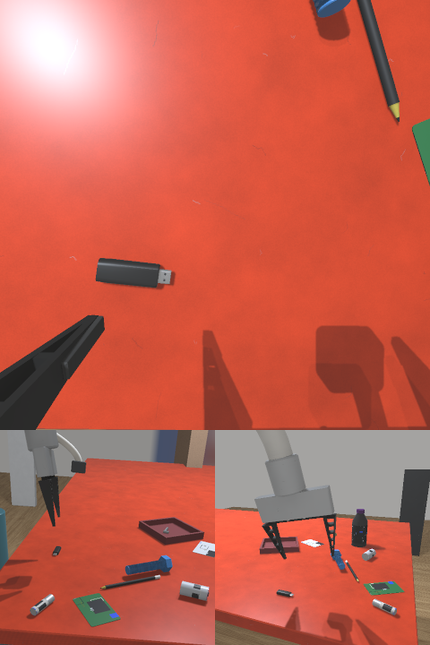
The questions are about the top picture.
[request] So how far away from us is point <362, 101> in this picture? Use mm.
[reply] Maybe 197 millimeters.
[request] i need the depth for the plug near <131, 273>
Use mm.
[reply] 185 millimeters.
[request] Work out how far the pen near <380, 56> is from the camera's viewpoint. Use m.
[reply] It's 0.189 meters away.
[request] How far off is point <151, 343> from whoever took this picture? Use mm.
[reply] Approximately 197 millimeters.
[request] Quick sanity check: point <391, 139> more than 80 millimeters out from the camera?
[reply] yep
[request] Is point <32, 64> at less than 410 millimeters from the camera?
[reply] yep
